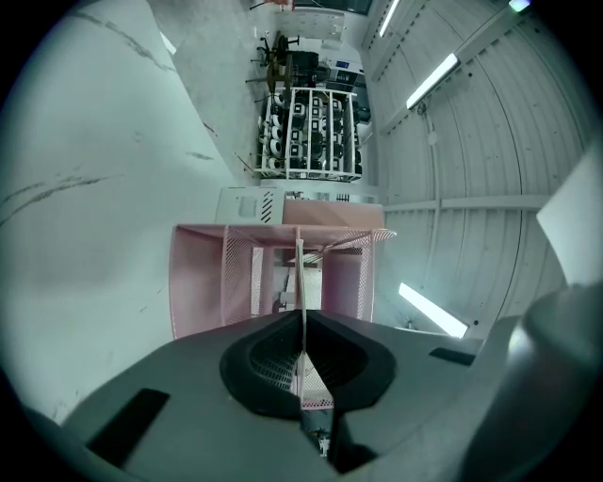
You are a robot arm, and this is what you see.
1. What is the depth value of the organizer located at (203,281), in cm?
20.4 centimetres from the camera.
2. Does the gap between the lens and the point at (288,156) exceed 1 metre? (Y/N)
Y
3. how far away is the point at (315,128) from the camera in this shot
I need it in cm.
Depth: 241.6 centimetres.
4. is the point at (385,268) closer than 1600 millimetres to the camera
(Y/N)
N
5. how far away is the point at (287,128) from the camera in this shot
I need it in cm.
I'd estimate 234.9 centimetres.
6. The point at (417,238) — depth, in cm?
202.3 centimetres or so.
